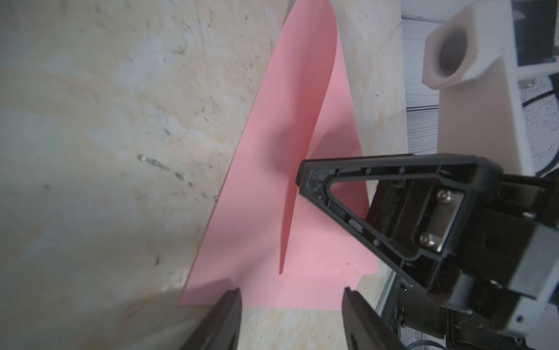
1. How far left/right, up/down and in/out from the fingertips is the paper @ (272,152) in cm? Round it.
Left 1 centimetre, then up 5 centimetres, then forward 5 centimetres
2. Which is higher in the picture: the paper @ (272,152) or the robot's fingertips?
The paper @ (272,152)
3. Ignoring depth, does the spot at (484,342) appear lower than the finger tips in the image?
Yes
